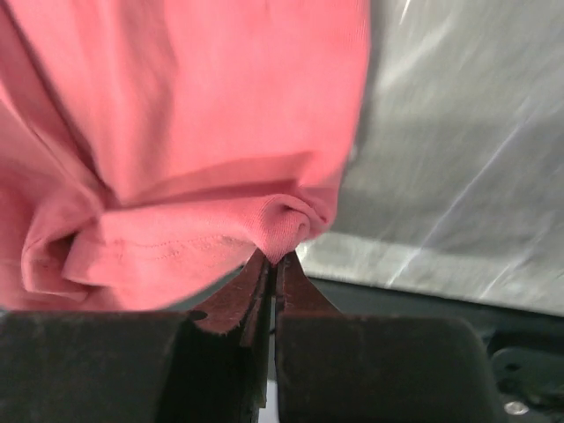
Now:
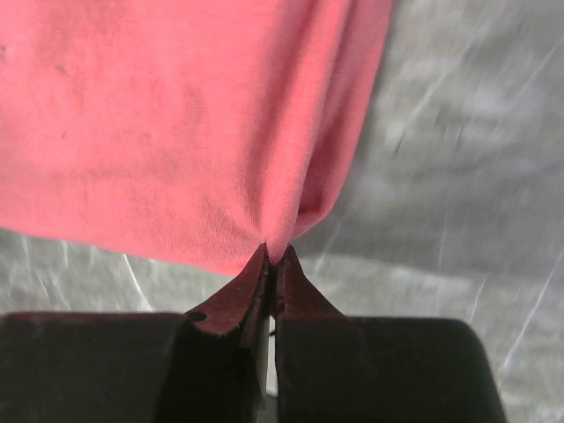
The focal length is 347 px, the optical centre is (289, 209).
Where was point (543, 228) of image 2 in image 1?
out of view
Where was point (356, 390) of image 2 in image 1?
on the gripper
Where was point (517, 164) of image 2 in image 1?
out of view
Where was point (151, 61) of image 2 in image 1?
out of view
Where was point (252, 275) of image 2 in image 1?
on the gripper
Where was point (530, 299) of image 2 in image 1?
out of view
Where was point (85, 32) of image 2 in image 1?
out of view
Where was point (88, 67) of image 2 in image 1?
out of view
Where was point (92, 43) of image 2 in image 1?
out of view
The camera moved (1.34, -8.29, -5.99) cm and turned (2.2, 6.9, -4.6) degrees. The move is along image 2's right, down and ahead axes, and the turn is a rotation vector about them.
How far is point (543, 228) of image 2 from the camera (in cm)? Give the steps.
In image 1: out of view, so can't triangulate
Estimated depth ≈ 12.8 cm
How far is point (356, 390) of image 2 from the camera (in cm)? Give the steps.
In image 1: it moves with the camera, so can't triangulate
Estimated depth ≈ 2.9 cm
